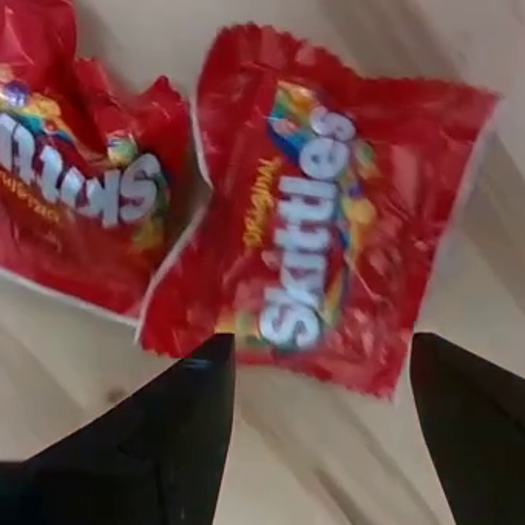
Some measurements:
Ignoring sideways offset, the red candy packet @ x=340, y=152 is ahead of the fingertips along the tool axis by 1.9 centimetres.
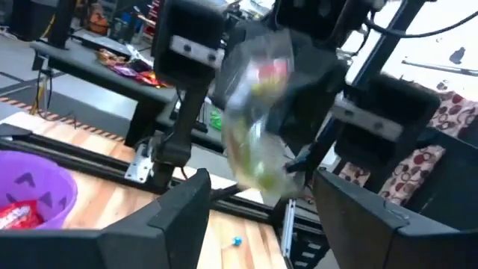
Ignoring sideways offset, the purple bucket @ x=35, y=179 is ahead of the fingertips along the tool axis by 23.8 centimetres.
